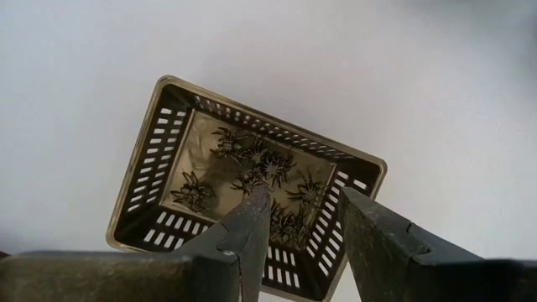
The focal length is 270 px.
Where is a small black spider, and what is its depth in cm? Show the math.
Location: (310, 193)
Opposite edges: (298, 184), (320, 201)
Size in pixels = √((320 - 298)² + (201 - 184)²) = 28 px
Physical size ≈ 2.4 cm
Depth = focal length · physical size / size in pixels = 270 · 2.4 / 28 = 23.1 cm
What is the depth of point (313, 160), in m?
0.228
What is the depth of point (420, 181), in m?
0.246
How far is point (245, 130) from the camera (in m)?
0.218
